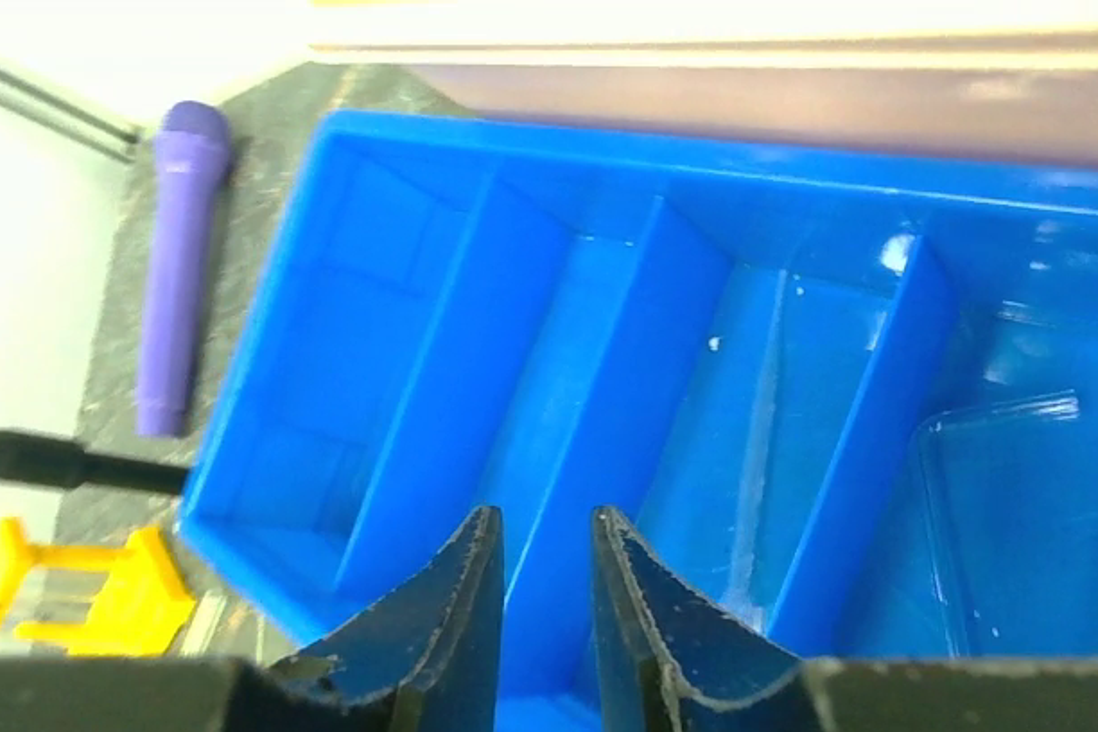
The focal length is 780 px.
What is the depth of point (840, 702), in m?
0.033
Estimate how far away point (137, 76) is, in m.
0.632
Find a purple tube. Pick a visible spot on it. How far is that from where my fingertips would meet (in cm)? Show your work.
Where the fingertips would meet: pixel (545, 520), depth ~ 15.0 cm
Purple tube: pixel (191, 148), depth ~ 52.2 cm
Forward = object depth - fingertip depth = 52.2 - 15.0 = 37.2 cm
Right of the fingertips ~ -24.4 cm
Down from the fingertips ~ -21.0 cm
Distance = sqrt(forward**2 + right**2 + down**2) = sqrt(37.2**2 + (-24.4)**2 + (-21.0)**2) = 49.2 cm
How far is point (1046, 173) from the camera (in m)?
0.165
